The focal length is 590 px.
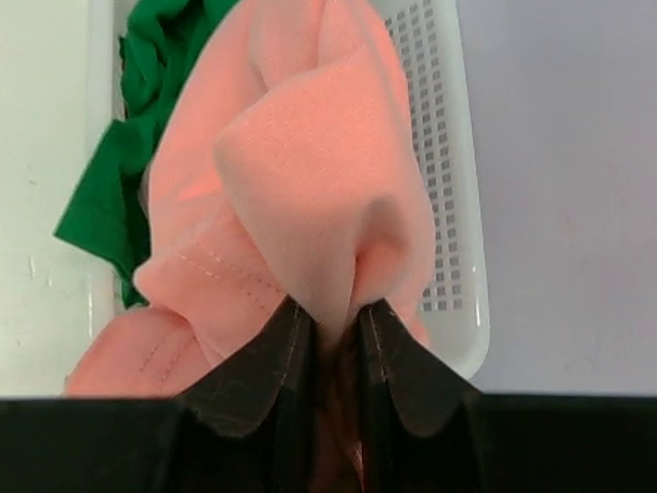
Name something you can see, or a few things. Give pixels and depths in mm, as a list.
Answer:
- basket (438, 58): 450 mm

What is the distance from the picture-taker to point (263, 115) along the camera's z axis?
0.12 meters

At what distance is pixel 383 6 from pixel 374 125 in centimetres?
40.2

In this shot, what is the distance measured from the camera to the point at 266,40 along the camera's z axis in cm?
14.5

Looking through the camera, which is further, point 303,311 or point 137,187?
point 137,187

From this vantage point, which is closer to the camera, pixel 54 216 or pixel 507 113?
pixel 54 216

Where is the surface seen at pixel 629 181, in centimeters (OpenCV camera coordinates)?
(19.1, -4.1, 36.5)

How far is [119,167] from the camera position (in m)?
0.30

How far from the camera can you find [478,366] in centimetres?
41.0

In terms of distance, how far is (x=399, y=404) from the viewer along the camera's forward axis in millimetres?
75

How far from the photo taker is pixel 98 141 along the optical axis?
30.3cm

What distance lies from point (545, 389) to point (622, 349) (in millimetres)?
75

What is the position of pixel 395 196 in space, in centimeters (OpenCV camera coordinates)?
(1.4, -1.1, 12.5)

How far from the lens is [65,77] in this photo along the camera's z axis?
399 millimetres

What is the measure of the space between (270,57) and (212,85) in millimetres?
27

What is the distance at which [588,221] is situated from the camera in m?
0.39

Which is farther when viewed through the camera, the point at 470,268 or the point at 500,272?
the point at 500,272

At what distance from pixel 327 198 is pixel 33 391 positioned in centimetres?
32.2
